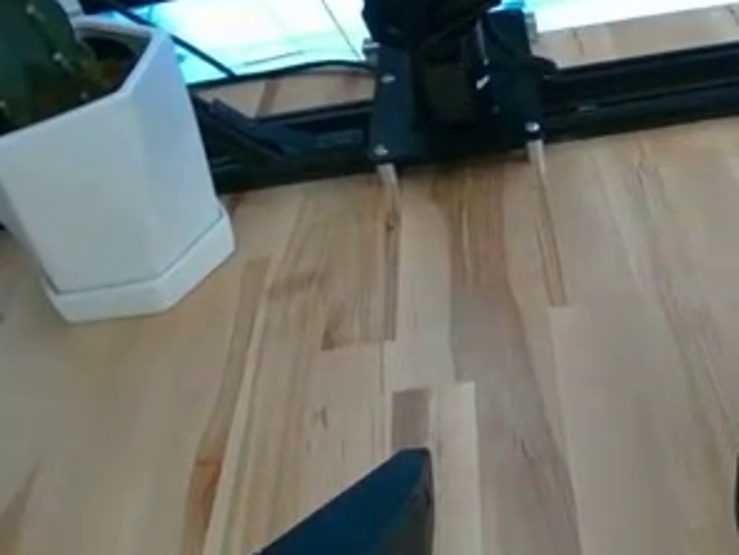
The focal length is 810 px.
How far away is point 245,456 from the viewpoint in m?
0.43

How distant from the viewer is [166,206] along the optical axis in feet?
1.69

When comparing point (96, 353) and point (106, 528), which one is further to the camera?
point (96, 353)

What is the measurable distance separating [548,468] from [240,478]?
156 mm

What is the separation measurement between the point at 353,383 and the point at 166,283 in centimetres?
15.2

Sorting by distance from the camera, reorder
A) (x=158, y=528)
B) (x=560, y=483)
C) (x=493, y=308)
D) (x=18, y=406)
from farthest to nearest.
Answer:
1. (x=18, y=406)
2. (x=493, y=308)
3. (x=158, y=528)
4. (x=560, y=483)

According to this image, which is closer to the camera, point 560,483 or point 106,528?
point 560,483

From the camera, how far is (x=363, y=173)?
24.08 inches

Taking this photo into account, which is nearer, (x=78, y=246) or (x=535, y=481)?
(x=535, y=481)

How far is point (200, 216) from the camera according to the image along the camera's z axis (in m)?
0.54

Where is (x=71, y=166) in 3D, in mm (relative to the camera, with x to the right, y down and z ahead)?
(-155, -58, 469)

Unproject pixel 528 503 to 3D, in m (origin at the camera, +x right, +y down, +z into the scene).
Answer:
(0.073, 0.105, 0.361)

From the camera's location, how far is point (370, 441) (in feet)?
1.36

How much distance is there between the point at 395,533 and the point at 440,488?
0.31 metres

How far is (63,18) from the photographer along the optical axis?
479 millimetres

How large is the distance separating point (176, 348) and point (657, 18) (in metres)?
0.50

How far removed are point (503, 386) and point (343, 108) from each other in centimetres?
31.7

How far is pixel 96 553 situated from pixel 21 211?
193mm

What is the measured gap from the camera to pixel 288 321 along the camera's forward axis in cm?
50.5

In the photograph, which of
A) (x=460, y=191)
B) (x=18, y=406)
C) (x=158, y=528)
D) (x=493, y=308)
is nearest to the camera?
(x=158, y=528)

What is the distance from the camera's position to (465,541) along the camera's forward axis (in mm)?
356

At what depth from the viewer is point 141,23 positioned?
532 millimetres

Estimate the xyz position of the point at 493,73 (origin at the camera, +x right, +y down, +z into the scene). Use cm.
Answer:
(9.1, -14.6, 58.5)
